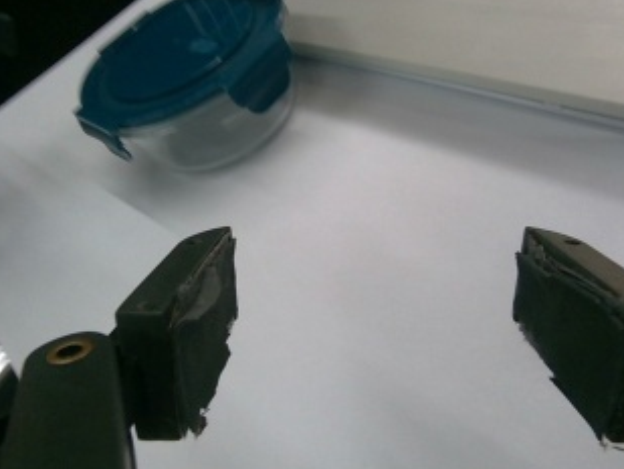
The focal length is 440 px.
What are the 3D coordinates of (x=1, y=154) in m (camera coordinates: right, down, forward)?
(-0.290, -0.075, 0.426)

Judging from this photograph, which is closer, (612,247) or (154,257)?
(612,247)

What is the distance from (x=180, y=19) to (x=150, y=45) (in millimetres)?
29

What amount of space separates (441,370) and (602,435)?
117 millimetres

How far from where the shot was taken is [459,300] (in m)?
0.20

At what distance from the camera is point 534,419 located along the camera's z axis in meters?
0.16

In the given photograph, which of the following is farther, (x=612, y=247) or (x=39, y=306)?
(x=39, y=306)

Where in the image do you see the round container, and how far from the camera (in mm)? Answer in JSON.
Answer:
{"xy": [188, 81], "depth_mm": 254}

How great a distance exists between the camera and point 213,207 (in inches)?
11.48

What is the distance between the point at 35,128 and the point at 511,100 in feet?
1.39

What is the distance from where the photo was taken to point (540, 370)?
0.17 m

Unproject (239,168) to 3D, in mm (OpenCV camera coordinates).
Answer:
(-49, -45, 303)

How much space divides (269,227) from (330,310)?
2.75 inches

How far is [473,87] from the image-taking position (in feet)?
0.86

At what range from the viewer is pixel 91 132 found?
0.28 metres

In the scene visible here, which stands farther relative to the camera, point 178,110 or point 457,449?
point 178,110

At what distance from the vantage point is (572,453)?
0.15 meters

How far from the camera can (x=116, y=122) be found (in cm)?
26.1
